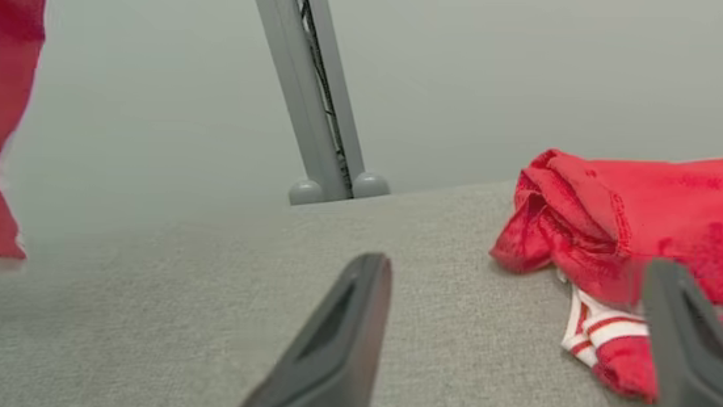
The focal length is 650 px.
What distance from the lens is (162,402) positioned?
28.6 centimetres

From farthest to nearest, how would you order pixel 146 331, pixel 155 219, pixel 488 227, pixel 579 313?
pixel 155 219, pixel 488 227, pixel 146 331, pixel 579 313

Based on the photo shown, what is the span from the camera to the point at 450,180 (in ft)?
2.35

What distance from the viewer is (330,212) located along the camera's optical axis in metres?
0.43

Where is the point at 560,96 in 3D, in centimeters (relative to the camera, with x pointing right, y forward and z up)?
(20.6, 65.1, 11.5)

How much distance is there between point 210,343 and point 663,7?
0.53 meters

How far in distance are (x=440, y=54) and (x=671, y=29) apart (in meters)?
0.23

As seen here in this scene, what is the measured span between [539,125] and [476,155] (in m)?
0.08

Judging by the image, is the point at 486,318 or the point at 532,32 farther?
the point at 532,32

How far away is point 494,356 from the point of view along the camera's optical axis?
0.27 metres

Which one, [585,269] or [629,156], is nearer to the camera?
[585,269]

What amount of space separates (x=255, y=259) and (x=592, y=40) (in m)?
0.42

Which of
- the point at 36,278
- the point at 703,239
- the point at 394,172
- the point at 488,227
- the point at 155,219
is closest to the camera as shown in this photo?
the point at 703,239

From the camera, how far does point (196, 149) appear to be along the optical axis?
735 mm

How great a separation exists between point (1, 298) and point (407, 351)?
0.804 ft

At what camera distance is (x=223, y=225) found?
441 millimetres

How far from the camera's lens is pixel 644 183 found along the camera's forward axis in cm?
31.2

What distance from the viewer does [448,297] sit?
1.012 ft

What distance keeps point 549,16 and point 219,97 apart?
1.118 feet

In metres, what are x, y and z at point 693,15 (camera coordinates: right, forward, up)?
(0.326, 0.591, 0.192)

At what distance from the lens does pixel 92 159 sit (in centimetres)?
75.8

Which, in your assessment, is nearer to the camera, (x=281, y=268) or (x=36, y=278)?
(x=281, y=268)

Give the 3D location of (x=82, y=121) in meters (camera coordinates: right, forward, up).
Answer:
(-0.276, 0.738, 0.082)
